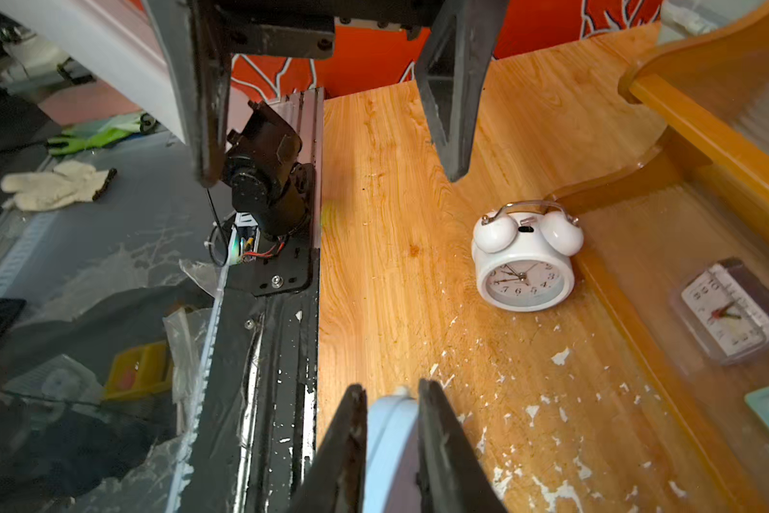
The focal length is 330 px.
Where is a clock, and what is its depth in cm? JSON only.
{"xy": [525, 243], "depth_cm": 26.7}
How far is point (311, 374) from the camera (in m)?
0.32
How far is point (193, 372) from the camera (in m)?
0.34
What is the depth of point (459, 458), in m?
0.07
